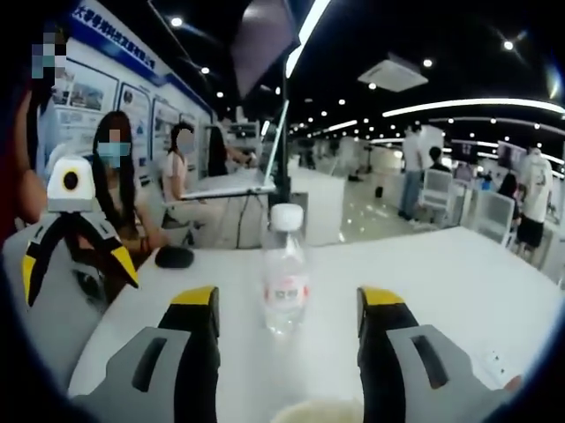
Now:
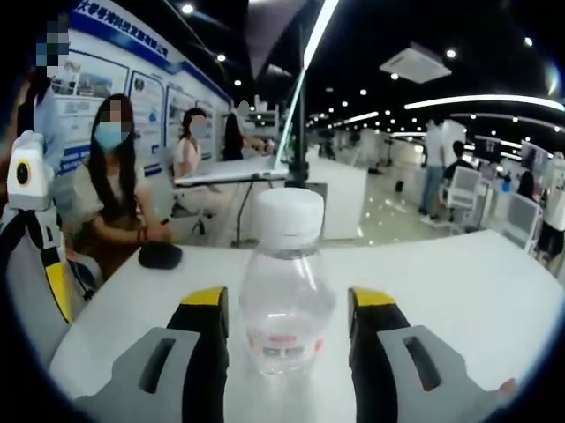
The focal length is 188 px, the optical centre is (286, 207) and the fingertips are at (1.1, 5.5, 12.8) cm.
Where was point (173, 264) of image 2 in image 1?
[186, 265]
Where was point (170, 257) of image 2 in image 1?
[184, 258]
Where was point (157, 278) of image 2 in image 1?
[175, 275]
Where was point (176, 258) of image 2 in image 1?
[188, 259]
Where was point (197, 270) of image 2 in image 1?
[208, 267]
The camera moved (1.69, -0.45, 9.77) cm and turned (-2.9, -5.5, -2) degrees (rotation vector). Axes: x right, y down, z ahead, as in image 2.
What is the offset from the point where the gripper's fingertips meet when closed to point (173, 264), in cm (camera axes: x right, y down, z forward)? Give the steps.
In image 1: (186, 265)
Lens distortion: too large to triangulate
Estimated depth ≈ 27.6 cm
Right of the camera ≈ -20.0 cm
Down from the camera ≈ 10.1 cm
Offset = (right, down, depth) − fingertips = (-20.0, 10.1, 27.6) − (1.1, 5.5, 12.8) = (-21.1, 4.6, 14.8) cm
If I closed now, would that point be between the fingertips? no
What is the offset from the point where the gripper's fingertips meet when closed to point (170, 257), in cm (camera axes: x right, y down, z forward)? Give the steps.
In image 1: (184, 258)
Lens distortion: too large to triangulate
Estimated depth ≈ 28.1 cm
Right of the camera ≈ -20.8 cm
Down from the camera ≈ 9.0 cm
Offset = (right, down, depth) − fingertips = (-20.8, 9.0, 28.1) − (1.1, 5.5, 12.8) = (-21.9, 3.5, 15.3) cm
If I closed now, would that point be between the fingertips? no
